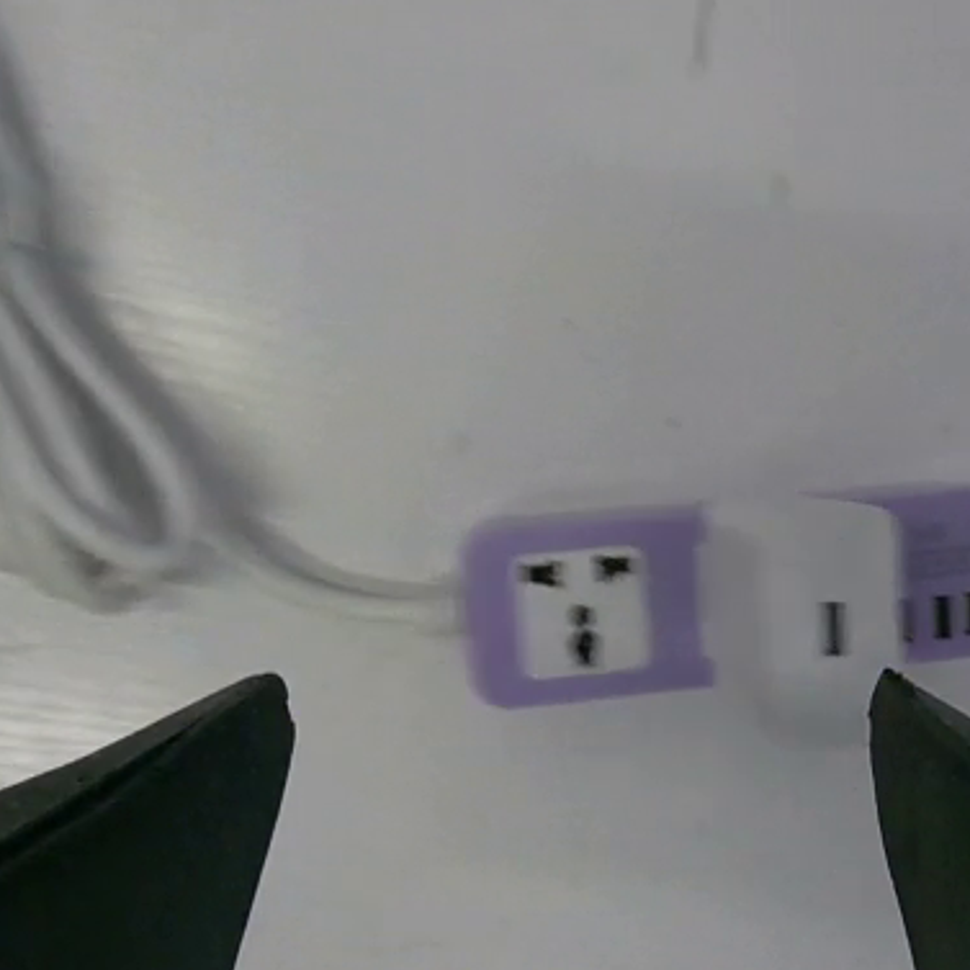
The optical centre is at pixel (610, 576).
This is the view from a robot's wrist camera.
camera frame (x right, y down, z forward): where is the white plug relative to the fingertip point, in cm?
[4.7, -2.0, 6.6]
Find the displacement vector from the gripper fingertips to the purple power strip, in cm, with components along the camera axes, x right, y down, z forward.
[10.3, -3.1, 13.4]
